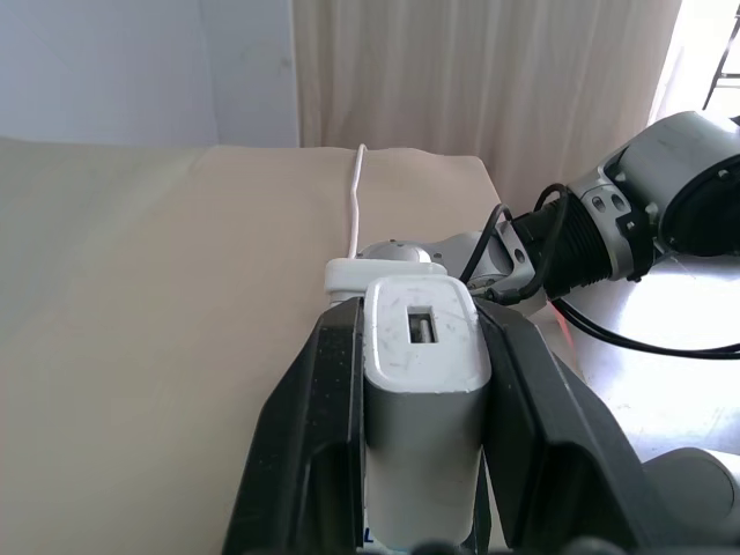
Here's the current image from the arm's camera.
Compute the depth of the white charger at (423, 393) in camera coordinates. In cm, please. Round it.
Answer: That's 7 cm.
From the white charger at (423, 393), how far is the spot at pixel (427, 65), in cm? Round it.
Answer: approx 139 cm
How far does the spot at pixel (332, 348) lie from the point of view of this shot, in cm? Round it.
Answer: Close to 7 cm.
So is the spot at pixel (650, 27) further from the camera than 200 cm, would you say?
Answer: Nope
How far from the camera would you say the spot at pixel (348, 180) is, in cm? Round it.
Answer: Close to 57 cm.
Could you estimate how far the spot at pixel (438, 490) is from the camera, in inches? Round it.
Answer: Looks like 3 in.
